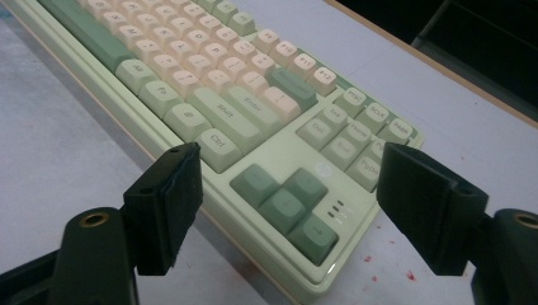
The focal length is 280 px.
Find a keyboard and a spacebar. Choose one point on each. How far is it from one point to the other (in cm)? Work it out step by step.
Keyboard: pixel (193, 74), depth ≈ 18.0 cm
Spacebar: pixel (88, 31), depth ≈ 17.5 cm
Gap in the image plane ≈ 7.1 cm
Depth gap = 18.0 - 17.5 = 0.5 cm
Total distance = √(gap in the image plane² + depth gap²) = √(7.1² + 0.5²) = 7.1 cm
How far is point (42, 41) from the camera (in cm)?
18.7
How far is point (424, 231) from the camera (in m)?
0.078
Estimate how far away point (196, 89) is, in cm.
16.4
